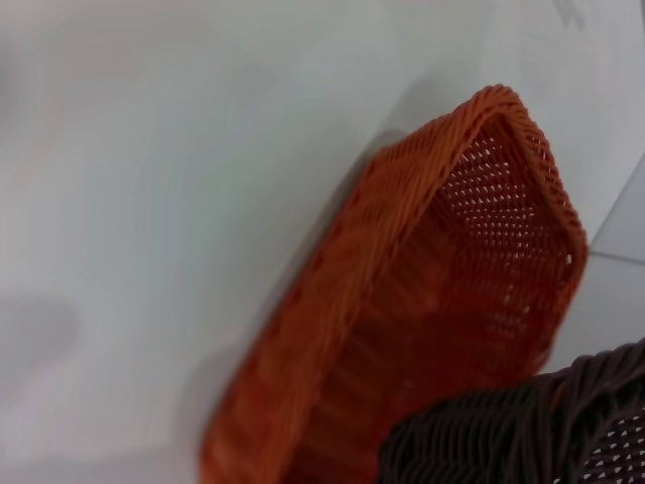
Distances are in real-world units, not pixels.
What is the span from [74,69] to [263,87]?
0.100m

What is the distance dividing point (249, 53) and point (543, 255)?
26.6 cm

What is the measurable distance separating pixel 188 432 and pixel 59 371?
0.268ft

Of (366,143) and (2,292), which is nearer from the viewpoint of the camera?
(2,292)

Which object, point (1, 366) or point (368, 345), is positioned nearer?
point (1, 366)

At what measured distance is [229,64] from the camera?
31.5 cm

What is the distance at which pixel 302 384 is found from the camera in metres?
0.281

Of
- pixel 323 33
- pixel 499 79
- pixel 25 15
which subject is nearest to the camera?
pixel 25 15

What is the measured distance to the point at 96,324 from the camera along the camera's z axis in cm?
28.6

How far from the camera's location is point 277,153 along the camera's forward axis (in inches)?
13.57

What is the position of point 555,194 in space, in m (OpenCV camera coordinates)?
(0.151, -0.033, 0.411)

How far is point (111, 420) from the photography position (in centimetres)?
29.8

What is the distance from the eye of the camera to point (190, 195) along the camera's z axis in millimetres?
310

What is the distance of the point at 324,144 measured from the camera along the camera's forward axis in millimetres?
368

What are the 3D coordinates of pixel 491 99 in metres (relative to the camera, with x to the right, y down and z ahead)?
(0.086, -0.076, 0.326)

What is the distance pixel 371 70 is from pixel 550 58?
0.781 feet

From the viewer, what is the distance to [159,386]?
1.024 ft

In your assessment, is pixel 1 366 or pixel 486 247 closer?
pixel 1 366

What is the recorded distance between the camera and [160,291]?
305 millimetres

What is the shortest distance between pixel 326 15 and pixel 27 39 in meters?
0.167

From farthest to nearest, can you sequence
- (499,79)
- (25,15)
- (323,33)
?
(499,79) > (323,33) > (25,15)

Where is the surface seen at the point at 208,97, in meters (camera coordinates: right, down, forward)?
(-0.061, -0.074, 0.309)

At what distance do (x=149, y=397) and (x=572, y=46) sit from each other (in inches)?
19.09
